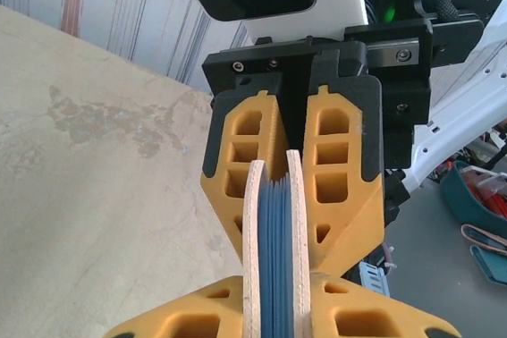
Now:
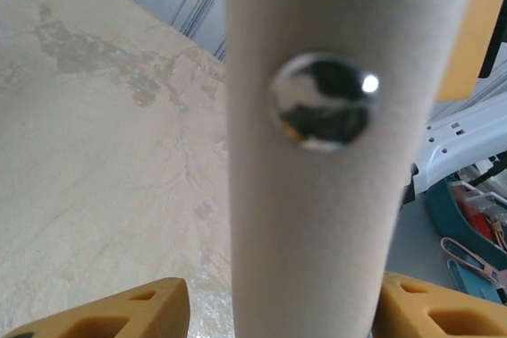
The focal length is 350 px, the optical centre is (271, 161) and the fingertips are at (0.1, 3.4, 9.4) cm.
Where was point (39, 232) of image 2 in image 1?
[74, 287]
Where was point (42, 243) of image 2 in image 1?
[77, 296]
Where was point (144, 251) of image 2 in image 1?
[165, 288]
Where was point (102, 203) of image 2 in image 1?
[123, 252]
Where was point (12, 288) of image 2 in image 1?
[58, 337]
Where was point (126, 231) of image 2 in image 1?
[147, 273]
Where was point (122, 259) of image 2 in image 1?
[147, 299]
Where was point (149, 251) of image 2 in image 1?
[169, 288]
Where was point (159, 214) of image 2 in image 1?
[174, 252]
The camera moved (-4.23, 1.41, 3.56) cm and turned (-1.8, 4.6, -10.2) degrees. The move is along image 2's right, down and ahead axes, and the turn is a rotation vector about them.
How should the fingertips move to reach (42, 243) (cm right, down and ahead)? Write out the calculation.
Same point in image 1: (77, 296)
Lens distortion: small
Without the rotation = (77, 296) rotated by (1.8, -4.6, 10.2) degrees = (20, 250)
Parallax in x = 20 - 42 = -22 px
Pixels from centre = 20 - 271 = -251 px
Depth = (focal length · move right - pixels from centre · move ahead) / parallax = (350 · (-4.23) - (-251) · 3.56) / (-22) = (-1480.5 - (-893.56)) / (-22) = -586.94 / (-22) = 26.7 cm
Right of the camera ≈ -17.8 cm
Down from the camera ≈ 6.3 cm
From the fingertips = (right, down, depth) - fingertips = (-17.8, 6.3, 26.7) - (0.1, 3.4, 9.4) = (-17.9, 2.9, 17.3) cm
Would closing now pinch that exact spot? no
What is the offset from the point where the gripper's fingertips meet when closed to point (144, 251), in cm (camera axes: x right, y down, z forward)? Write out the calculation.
Same point in image 1: (165, 288)
Lens distortion: small
Without the rotation = (165, 288) rotated by (1.8, -4.6, 10.2) degrees = (114, 256)
Parallax in x = 114 - 144 = -30 px
Pixels from centre = 114 - 271 = -157 px
Depth = (focal length · move right - pixels from centre · move ahead) / parallax = (350 · (-4.23) - (-157) · 3.56) / (-30) = (-1480.5 - (-558.92)) / (-30) = -921.58 / (-30) = 30.7 cm
Right of the camera ≈ -11.3 cm
Down from the camera ≈ 8.0 cm
From the fingertips = (right, down, depth) - fingertips = (-11.3, 8.0, 30.7) - (0.1, 3.4, 9.4) = (-11.4, 4.6, 21.3) cm
Would closing now pinch that exact spot? no
